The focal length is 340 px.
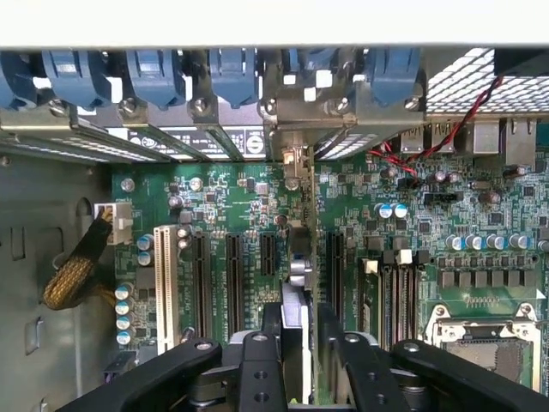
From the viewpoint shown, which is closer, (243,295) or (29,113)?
(29,113)

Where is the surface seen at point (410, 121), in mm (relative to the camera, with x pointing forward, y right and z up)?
(97, 40, 26)

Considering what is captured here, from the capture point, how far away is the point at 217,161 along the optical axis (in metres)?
0.206

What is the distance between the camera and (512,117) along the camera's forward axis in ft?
0.578

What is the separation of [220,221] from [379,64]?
14.4 centimetres

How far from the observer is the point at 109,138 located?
12.1cm

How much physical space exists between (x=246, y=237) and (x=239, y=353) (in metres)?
0.107

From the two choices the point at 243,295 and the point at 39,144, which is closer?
the point at 39,144

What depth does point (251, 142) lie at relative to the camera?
143mm

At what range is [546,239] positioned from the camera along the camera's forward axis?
0.695 feet

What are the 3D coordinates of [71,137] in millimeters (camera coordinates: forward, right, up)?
(110, -66, 24)

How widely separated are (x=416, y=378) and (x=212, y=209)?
0.145m

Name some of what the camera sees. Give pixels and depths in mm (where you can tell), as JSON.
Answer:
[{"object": "blue slot clips", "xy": [155, 72], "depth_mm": 82}, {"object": "green motherboard", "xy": [480, 223], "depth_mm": 210}, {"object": "silver bracket", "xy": [296, 120], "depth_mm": 100}, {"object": "gpu", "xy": [296, 284]}]

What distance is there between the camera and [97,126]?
10.4 centimetres

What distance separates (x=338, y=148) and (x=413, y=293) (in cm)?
11.6

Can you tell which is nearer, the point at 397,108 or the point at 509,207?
the point at 397,108

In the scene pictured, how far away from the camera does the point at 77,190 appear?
18.3 centimetres

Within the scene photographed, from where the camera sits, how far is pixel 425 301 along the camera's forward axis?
0.697 ft
